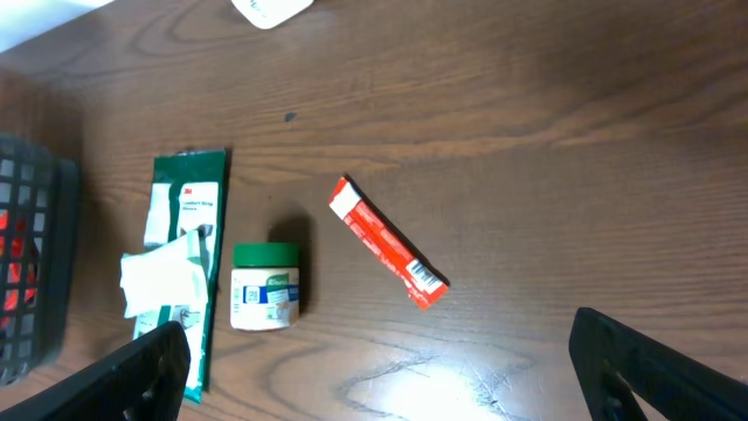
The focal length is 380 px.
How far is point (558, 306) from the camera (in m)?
0.308
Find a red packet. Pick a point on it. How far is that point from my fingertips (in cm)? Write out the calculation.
Where the fingertips would meet: at (369, 348), depth ≈ 9.5 cm
Red packet: at (427, 287), depth ≈ 34.4 cm
Forward = object depth − fingertip depth = 34.4 − 9.5 = 24.9 cm
Right of the fingertips ≈ 5.2 cm
Down from the fingertips ≈ 3.6 cm
Straight-line distance = √(forward² + right² + down²) = √(24.9² + 5.2² + 3.6²) = 25.7 cm
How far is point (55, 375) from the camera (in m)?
0.573
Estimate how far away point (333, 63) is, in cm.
43.0
